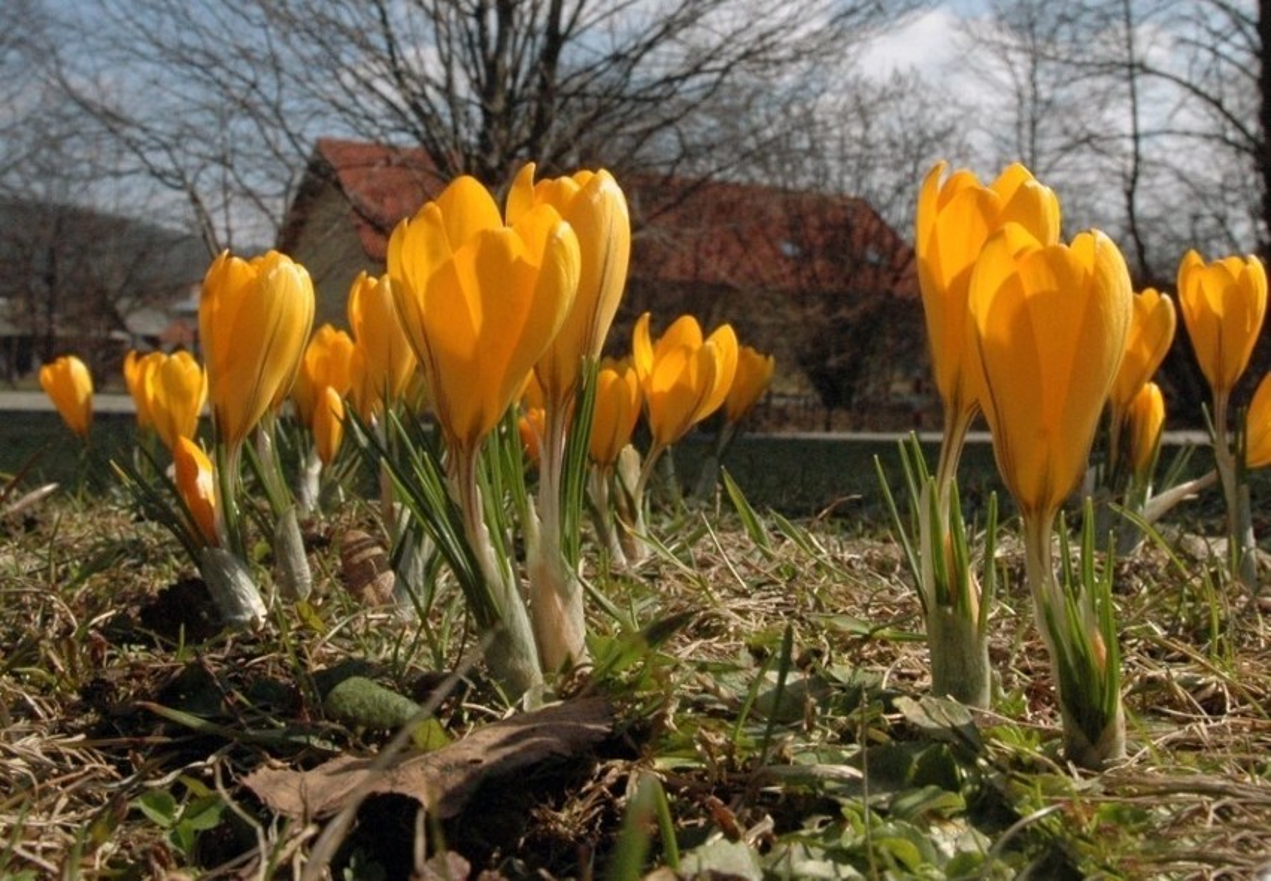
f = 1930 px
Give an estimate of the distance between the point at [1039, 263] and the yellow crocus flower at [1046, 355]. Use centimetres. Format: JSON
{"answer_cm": 1.7}
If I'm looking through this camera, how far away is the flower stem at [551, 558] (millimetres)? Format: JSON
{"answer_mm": 353}
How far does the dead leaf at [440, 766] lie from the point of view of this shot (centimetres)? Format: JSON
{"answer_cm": 31.8}
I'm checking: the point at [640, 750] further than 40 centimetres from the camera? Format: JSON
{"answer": false}
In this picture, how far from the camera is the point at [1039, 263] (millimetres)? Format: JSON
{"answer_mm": 309}
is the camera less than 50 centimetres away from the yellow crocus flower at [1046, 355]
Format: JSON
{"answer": true}
